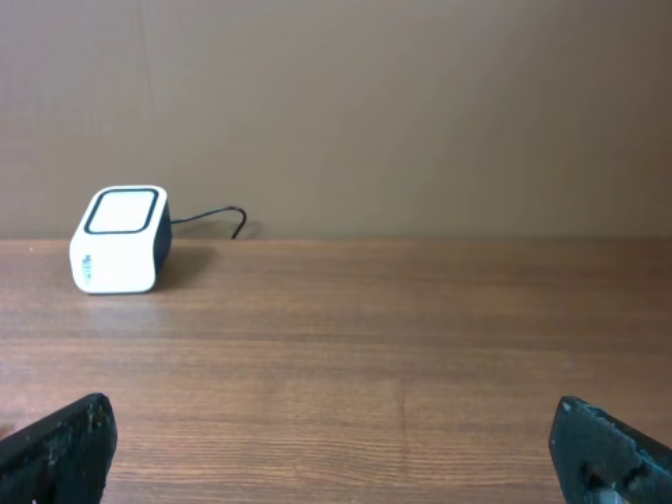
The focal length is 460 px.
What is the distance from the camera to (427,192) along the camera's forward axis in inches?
24.25

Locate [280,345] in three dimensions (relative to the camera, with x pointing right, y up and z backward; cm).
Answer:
(-5.0, -8.5, -41.4)

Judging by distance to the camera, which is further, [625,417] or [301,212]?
[301,212]

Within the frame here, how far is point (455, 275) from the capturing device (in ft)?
1.75

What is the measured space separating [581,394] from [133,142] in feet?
1.88

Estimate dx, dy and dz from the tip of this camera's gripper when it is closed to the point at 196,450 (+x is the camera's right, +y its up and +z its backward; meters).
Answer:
(-0.095, -0.101, -0.215)

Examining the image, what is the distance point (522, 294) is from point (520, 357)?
0.374ft

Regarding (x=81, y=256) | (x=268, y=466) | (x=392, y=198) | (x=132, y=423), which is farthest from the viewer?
(x=392, y=198)

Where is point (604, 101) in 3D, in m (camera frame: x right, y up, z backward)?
(0.334, 0.187, -0.562)

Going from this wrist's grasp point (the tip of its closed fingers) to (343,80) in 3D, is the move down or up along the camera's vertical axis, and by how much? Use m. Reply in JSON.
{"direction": "up", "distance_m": 0.244}

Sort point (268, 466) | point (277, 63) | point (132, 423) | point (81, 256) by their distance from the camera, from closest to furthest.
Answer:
point (268, 466)
point (132, 423)
point (81, 256)
point (277, 63)

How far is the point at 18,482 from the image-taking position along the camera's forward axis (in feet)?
0.22

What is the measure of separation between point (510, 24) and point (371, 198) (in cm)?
26.3

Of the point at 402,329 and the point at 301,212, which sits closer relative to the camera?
the point at 402,329

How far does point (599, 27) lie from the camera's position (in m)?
0.53

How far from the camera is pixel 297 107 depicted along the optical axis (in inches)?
22.33

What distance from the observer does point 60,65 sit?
0.55 meters

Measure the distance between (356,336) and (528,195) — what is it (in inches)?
13.57

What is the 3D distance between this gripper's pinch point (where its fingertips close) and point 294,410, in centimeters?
26.4

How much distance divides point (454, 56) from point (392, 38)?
0.08 m

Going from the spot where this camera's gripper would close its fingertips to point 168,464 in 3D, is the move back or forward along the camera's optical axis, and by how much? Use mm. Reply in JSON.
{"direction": "forward", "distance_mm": 204}

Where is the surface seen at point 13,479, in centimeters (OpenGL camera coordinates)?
(-4.7, -3.3, -6.6)

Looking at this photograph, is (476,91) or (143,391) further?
(476,91)

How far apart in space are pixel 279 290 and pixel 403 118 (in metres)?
0.27

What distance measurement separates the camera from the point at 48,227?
2.104 ft

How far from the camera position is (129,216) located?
1.669 ft

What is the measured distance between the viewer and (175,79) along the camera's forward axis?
553 millimetres
